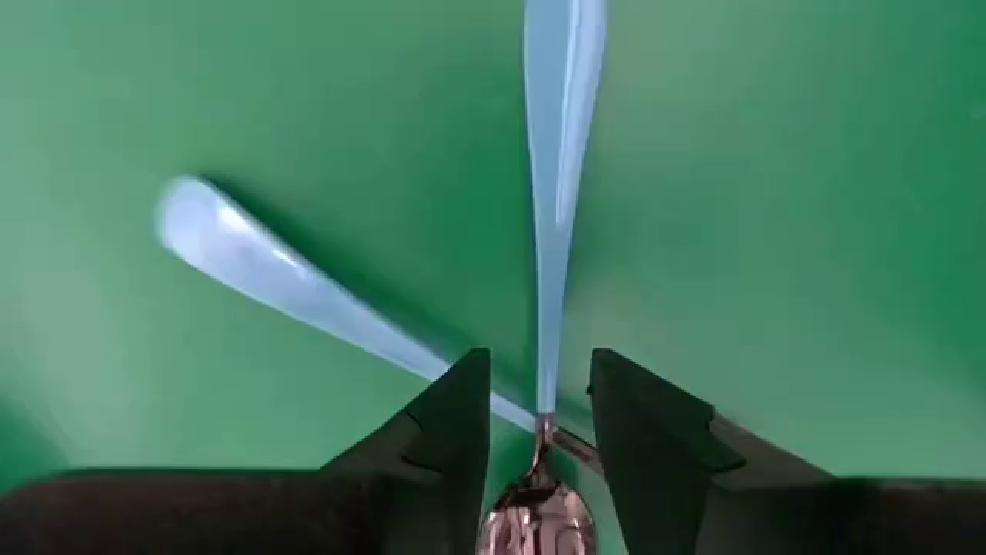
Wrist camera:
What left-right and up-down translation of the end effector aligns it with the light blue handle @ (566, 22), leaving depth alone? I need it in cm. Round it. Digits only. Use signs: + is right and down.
[0, -7]
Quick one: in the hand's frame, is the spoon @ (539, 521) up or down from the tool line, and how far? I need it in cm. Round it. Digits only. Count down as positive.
5
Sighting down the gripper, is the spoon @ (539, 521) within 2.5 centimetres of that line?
No.
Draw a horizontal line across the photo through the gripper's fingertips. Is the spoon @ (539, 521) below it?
Yes.
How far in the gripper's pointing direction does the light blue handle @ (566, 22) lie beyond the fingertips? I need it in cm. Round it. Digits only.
2
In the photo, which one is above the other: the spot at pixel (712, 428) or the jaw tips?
The jaw tips.
